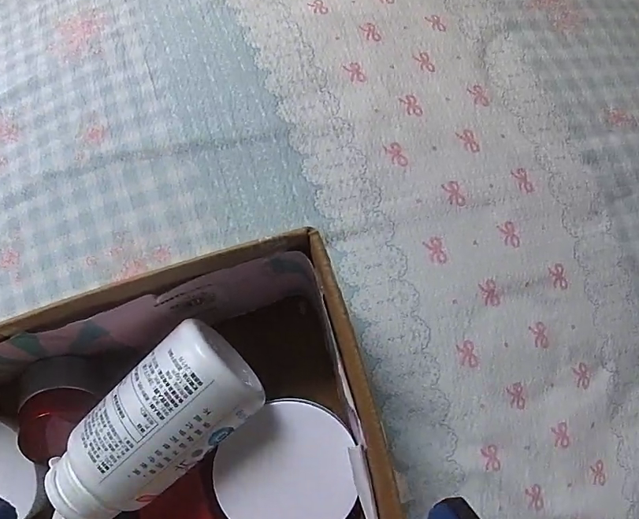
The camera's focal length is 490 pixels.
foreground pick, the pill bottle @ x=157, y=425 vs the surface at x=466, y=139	pill bottle @ x=157, y=425
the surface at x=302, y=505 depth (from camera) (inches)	7.6
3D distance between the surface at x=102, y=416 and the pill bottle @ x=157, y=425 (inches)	1.1
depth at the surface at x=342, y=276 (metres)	0.274
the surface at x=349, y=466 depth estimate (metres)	0.198
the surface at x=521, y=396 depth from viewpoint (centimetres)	25.7
